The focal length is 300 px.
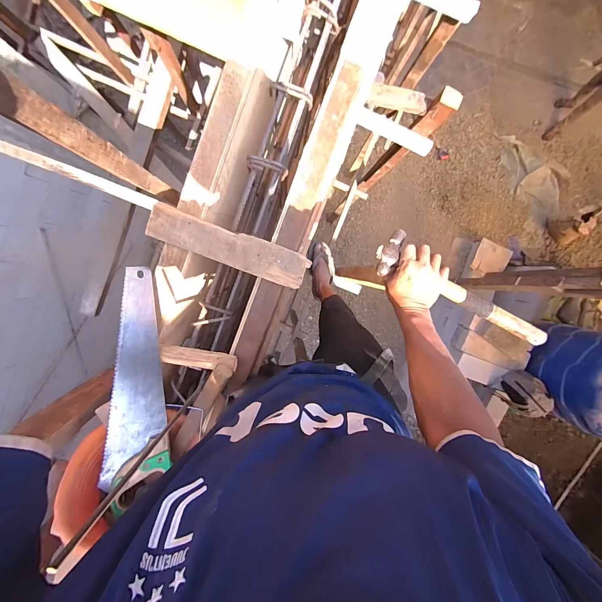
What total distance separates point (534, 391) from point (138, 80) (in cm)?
354.8

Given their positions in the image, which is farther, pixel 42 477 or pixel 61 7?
pixel 61 7

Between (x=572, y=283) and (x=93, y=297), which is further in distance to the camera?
(x=93, y=297)

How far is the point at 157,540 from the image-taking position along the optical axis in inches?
7.61

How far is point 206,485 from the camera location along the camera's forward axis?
0.229 metres

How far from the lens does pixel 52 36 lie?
69.32 inches

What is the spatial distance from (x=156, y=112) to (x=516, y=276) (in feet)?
8.636

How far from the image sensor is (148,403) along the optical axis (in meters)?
0.631

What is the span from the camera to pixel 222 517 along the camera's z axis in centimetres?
19.9

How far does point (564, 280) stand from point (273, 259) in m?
1.945

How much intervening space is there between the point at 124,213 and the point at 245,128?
1714 mm

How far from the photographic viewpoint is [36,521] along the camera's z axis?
0.773ft

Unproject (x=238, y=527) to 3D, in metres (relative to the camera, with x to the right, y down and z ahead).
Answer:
(-0.040, 0.145, 0.191)

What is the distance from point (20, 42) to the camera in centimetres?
179.7

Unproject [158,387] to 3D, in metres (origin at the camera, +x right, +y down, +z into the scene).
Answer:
(-0.305, 0.186, 0.640)

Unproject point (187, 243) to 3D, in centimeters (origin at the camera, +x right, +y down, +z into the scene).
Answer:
(-24.8, -12.5, 65.0)

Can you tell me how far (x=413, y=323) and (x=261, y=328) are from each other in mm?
327

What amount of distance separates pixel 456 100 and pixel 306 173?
0.756 metres

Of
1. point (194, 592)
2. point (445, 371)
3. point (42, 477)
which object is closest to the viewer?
point (194, 592)

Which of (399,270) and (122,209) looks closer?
(399,270)

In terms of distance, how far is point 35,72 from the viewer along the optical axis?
1696 mm

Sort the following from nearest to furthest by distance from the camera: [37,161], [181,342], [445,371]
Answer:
[445,371] < [181,342] < [37,161]

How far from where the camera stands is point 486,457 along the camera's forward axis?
310mm
